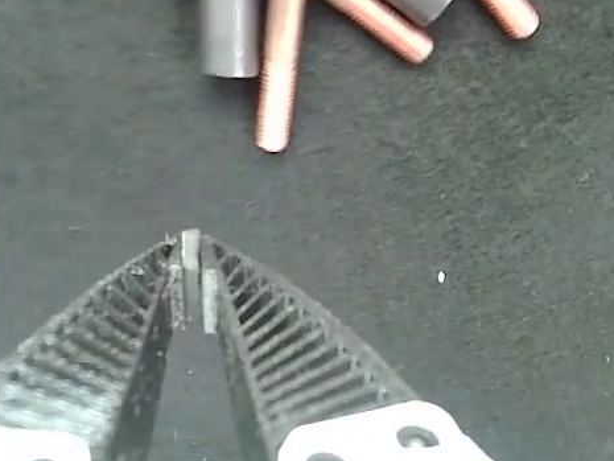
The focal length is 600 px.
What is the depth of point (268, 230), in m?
0.195
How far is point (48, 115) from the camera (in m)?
0.188
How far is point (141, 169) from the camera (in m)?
0.190
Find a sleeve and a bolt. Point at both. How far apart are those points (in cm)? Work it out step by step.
Sleeve: pixel (230, 9), depth ≈ 16.6 cm
Bolt: pixel (284, 20), depth ≈ 16.8 cm
Gap across the image ≈ 1.5 cm
Depth gap = 16.8 - 16.6 = 0.2 cm
Total distance = sqrt(gap across the image^2 + depth gap^2) = sqrt(1.5^2 + 0.2^2) = 1.5 cm
